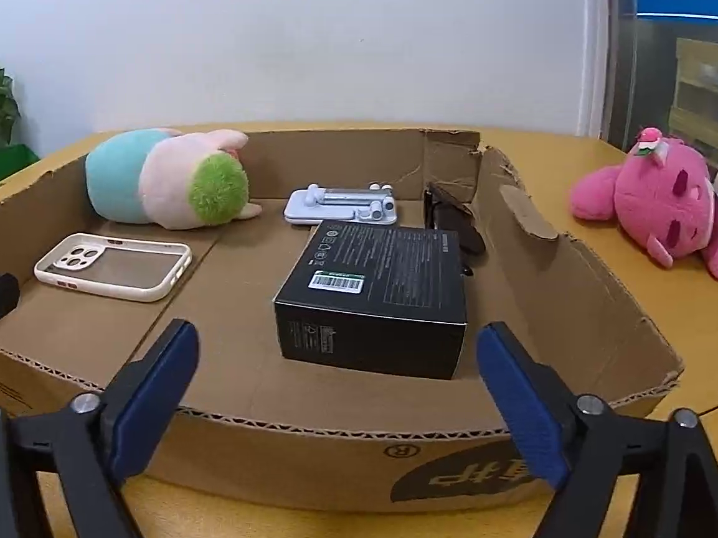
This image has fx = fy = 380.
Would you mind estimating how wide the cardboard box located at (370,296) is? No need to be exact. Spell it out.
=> Ten centimetres.
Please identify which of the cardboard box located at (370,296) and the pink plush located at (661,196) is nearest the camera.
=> The cardboard box.
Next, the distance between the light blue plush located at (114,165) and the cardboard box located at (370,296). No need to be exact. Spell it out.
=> Twenty-eight centimetres.
